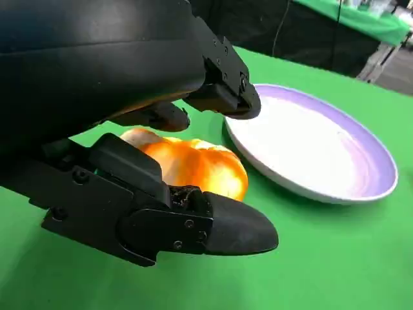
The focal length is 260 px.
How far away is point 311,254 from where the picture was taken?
0.192m

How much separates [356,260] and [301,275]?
0.184 ft

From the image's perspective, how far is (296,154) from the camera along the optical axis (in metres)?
0.282

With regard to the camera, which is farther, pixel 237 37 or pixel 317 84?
pixel 237 37

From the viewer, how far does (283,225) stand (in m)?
0.205

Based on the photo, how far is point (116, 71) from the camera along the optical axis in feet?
0.207

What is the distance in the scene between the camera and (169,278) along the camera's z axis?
15.2cm

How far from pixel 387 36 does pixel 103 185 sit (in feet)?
3.620

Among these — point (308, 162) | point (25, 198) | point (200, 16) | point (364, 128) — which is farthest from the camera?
point (200, 16)

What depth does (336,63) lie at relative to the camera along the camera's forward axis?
0.951m

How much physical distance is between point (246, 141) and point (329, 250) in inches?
5.06

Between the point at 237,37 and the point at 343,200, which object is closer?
the point at 343,200

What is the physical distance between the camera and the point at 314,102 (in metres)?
0.354

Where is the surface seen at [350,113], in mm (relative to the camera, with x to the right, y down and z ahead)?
(229, -69, 411)

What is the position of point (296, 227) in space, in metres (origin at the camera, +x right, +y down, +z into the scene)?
(0.071, 0.059, 0.207)

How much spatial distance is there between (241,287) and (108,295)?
7.9 centimetres

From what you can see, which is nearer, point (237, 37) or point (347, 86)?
point (347, 86)

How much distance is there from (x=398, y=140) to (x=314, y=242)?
0.957ft

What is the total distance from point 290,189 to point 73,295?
0.173 meters

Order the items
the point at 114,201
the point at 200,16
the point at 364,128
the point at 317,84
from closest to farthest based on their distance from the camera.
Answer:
1. the point at 114,201
2. the point at 364,128
3. the point at 317,84
4. the point at 200,16

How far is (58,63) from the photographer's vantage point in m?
0.056

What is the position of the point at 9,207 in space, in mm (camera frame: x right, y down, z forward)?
(-126, 32, 158)

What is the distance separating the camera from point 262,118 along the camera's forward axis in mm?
314
